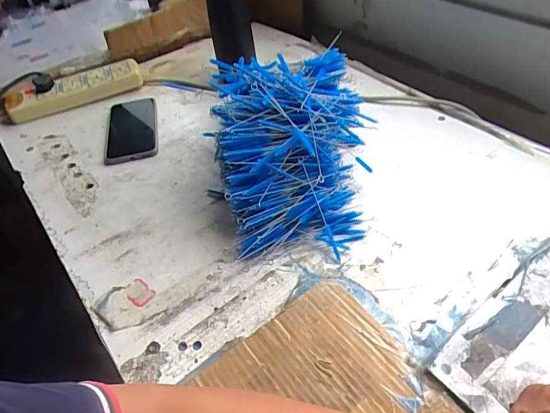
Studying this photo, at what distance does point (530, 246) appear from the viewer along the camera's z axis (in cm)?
43.8

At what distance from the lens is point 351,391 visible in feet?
1.15

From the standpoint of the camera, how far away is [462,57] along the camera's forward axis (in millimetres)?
862

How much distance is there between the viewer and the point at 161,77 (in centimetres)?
83.4

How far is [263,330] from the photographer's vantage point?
1.317ft

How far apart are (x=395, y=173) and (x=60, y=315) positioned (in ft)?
3.83

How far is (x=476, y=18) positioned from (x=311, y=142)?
1.638 ft

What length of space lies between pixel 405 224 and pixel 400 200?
0.04 metres

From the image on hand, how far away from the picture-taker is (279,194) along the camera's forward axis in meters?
0.47

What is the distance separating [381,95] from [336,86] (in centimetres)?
19.9

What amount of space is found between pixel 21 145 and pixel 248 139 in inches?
17.95

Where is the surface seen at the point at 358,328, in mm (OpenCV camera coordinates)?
(81, 119, 387)

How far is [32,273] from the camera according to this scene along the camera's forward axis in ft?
4.04

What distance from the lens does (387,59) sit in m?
0.82

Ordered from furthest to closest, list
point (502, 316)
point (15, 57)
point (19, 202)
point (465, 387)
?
1. point (19, 202)
2. point (15, 57)
3. point (502, 316)
4. point (465, 387)

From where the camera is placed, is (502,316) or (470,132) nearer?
(502,316)

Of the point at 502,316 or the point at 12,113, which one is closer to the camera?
the point at 502,316

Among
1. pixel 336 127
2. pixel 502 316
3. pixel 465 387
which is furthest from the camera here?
pixel 336 127

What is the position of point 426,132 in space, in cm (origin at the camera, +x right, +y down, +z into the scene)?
(23.8, -11.6, 61.6)

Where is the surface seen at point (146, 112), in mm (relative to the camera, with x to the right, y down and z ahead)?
(-224, -165, 722)

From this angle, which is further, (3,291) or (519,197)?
(3,291)

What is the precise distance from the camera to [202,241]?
1.630 feet

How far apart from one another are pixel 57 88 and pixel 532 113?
0.84 m
